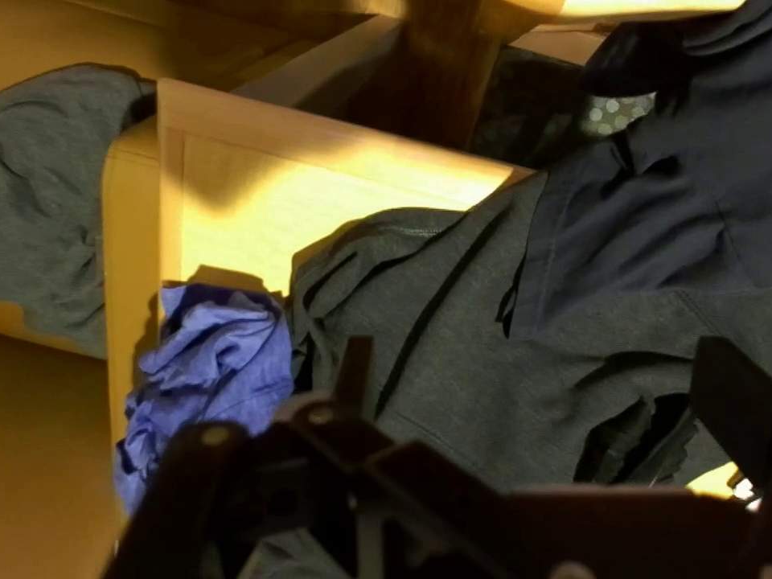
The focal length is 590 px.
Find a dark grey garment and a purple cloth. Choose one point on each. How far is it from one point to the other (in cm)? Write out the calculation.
Dark grey garment: at (35, 193), depth ≈ 66.5 cm
Purple cloth: at (215, 354), depth ≈ 39.0 cm
Gap across the image ≈ 33.5 cm
Depth gap = 66.5 - 39.0 = 27.5 cm
Total distance = √(gap across the image² + depth gap²) = √(33.5² + 27.5²) = 43.3 cm
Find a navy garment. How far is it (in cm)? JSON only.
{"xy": [747, 176], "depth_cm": 29.2}
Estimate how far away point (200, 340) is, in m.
0.411
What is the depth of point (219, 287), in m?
0.443
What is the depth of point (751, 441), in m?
0.131
